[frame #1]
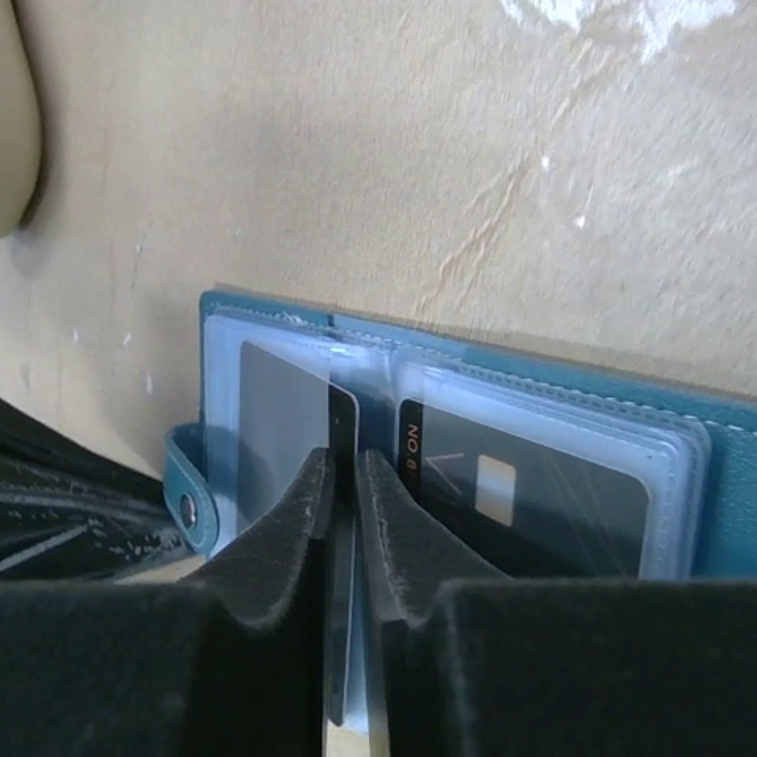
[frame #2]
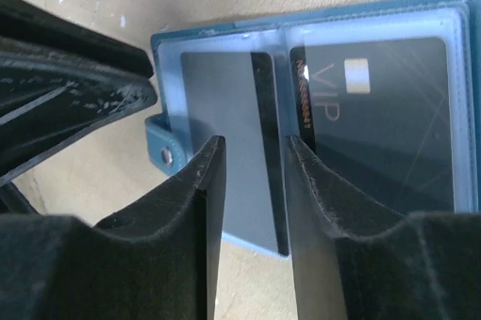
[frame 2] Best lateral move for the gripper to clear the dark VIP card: left.
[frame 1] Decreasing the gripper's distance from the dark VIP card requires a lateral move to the right.
